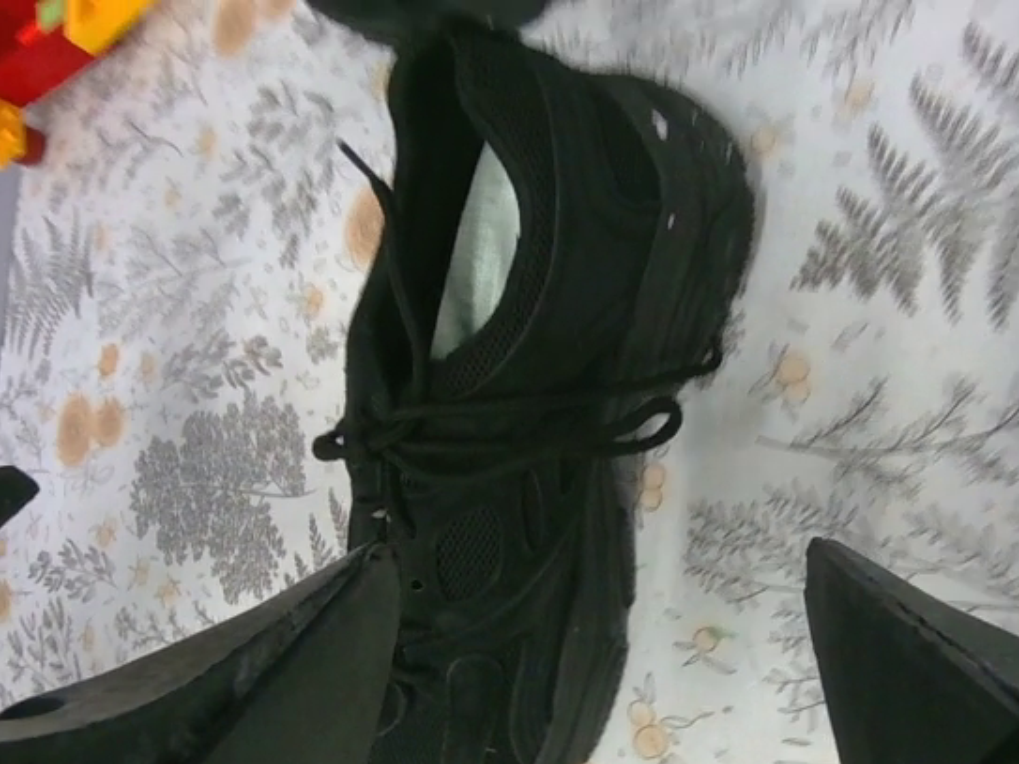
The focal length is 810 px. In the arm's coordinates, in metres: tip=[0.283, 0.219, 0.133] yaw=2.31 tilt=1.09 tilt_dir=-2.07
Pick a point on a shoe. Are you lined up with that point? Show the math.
Shoe: at (500, 408)
Spot straight below the gripper: (817, 559)
Error right in the image ~ -0.060 m
Error up in the image ~ 0.041 m
Image right, in the arm's axes = (cos(yaw), sin(yaw)) = (cos(2.31), sin(2.31)) = (-0.674, 0.739)
Image up, in the arm's axes = (-sin(yaw), cos(yaw)) = (-0.739, -0.674)
Move = error right * image right + error up * image up = -0.060 * (-0.674, 0.739) + 0.041 * (-0.739, -0.674) = (0.010, -0.072) m
New position = tip + move = (0.283, 0.219) + (0.010, -0.072) = (0.293, 0.147) m
Distance to move = sqrt(0.010**2 + (-0.072)**2) = 0.073 m
Lined up (within 0.02 m)? 0.073 >= 0.02, so no
